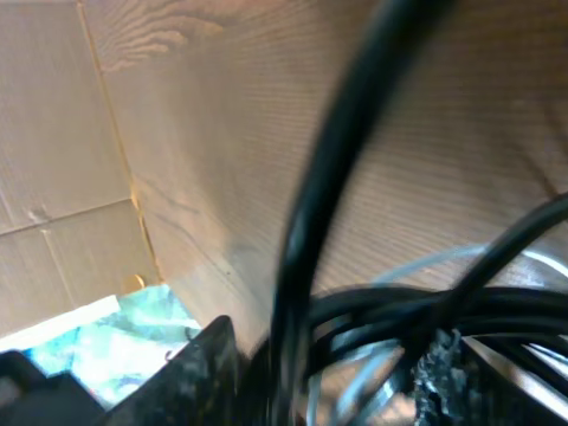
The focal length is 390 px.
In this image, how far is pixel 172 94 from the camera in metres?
0.422

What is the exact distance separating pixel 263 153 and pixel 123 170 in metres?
0.632

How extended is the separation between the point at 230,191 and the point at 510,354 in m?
0.276

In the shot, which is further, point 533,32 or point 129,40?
point 129,40

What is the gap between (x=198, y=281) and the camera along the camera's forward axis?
1.967 feet

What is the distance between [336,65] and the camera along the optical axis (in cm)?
18.5

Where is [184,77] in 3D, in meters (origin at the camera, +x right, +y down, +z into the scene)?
(-0.095, -0.130, 0.374)

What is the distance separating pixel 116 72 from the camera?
2.073 feet

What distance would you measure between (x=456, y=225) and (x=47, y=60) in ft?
2.616

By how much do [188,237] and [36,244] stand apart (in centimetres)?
41.1

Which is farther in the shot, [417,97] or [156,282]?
[156,282]

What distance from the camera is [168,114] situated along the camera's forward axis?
454 mm

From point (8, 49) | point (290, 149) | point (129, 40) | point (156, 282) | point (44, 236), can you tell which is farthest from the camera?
point (156, 282)

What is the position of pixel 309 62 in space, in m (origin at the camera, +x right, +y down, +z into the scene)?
(0.014, -0.080, 0.203)

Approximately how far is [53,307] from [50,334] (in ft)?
0.196

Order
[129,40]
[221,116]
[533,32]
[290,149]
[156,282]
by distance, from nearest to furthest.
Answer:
[533,32] → [290,149] → [221,116] → [129,40] → [156,282]

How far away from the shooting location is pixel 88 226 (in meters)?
0.817

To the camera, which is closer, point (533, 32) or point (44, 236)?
point (533, 32)

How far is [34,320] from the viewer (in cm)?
80.5

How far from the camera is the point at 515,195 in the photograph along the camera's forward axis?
12.7 cm

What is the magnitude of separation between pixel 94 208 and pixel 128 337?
329 millimetres

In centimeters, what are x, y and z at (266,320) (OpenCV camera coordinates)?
(-1.6, 10.8, 39.0)

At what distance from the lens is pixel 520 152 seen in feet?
0.395
